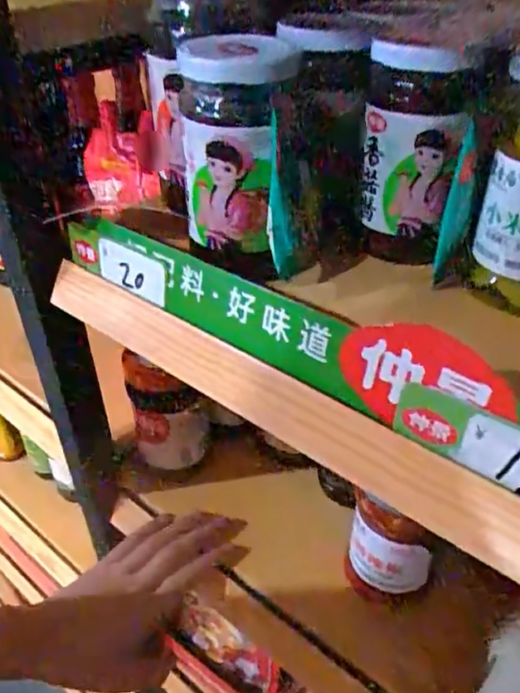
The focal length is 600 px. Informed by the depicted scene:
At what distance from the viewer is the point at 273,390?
28.7 cm

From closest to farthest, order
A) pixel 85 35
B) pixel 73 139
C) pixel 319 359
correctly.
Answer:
1. pixel 319 359
2. pixel 85 35
3. pixel 73 139

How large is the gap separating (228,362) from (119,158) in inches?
14.41

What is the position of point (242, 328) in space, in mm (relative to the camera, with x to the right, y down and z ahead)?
(-9, -9, 299)

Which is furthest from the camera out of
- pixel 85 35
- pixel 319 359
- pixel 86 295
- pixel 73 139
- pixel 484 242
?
pixel 73 139

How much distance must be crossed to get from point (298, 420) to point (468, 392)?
0.078m

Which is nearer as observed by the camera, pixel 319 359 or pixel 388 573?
pixel 319 359

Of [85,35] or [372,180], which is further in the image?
[85,35]

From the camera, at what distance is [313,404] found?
0.898ft

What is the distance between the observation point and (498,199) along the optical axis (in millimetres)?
289

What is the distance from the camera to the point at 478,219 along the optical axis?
30.0 cm

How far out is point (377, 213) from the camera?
33.7cm

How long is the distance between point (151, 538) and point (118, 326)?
0.192 metres

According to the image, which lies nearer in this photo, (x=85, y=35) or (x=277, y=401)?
(x=277, y=401)

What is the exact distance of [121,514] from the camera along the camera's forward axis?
0.503 metres

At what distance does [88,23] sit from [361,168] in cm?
22.0

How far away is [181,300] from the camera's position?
0.321 m

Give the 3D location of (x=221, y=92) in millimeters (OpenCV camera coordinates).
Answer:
(-17, -113, 270)

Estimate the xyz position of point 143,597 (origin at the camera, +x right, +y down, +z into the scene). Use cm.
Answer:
(-8.3, 17.9, 42.9)

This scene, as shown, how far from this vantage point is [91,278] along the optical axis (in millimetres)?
357

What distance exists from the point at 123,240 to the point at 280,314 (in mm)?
117

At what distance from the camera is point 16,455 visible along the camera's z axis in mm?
930

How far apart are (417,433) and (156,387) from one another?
0.258 m
